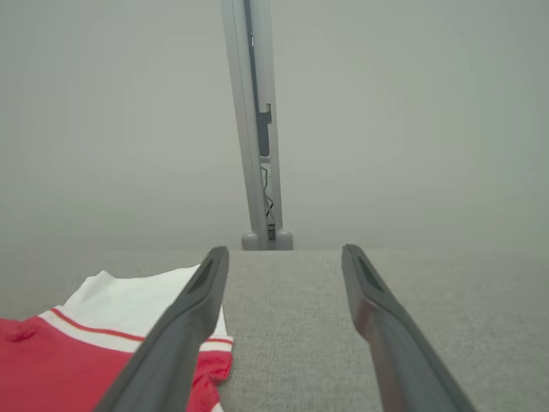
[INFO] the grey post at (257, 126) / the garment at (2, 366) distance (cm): 47.6
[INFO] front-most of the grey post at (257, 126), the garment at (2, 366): garment
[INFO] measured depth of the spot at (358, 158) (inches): 21.6
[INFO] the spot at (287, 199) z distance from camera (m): 0.603
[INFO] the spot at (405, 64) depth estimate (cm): 47.8
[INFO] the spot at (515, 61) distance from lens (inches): 17.9
